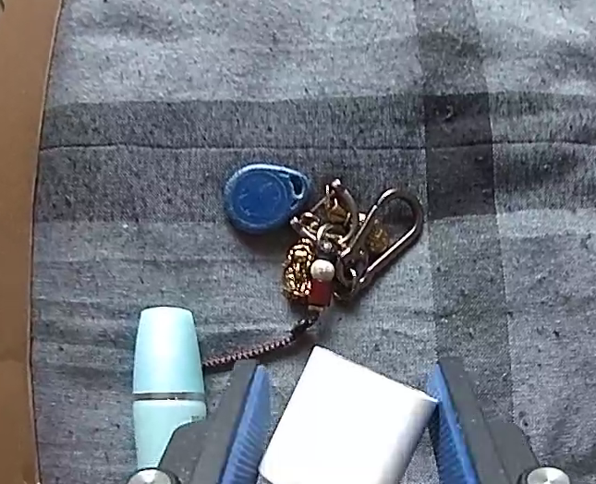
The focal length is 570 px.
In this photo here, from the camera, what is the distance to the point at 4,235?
195 mm

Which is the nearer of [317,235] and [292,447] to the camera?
[292,447]

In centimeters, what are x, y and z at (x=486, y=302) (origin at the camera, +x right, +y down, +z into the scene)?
(7.0, 2.3, 20.3)

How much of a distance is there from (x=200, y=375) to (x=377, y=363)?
0.063 m

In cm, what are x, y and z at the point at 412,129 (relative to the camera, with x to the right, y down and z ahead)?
(4.6, -4.5, 22.4)

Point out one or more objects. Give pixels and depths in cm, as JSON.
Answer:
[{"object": "white plug adapter", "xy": [349, 434], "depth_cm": 10.7}, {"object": "plaid bed", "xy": [544, 4], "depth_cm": 23.7}]

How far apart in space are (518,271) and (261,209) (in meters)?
0.101

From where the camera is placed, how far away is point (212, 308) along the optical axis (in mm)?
211

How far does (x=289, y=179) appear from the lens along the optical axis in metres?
0.219

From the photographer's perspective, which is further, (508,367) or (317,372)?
(508,367)

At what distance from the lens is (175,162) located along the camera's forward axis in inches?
8.93

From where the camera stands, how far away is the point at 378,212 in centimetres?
21.6

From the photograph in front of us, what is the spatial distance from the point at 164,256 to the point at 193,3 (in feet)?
0.402

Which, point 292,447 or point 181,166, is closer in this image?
point 292,447

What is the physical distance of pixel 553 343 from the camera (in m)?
0.196

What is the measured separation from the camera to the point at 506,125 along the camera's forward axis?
0.220m

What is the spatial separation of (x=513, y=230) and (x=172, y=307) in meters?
0.134

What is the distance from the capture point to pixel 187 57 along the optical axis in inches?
9.45
